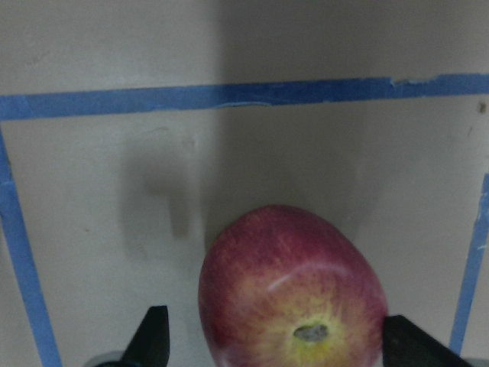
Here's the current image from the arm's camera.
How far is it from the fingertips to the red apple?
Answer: 3.4 cm
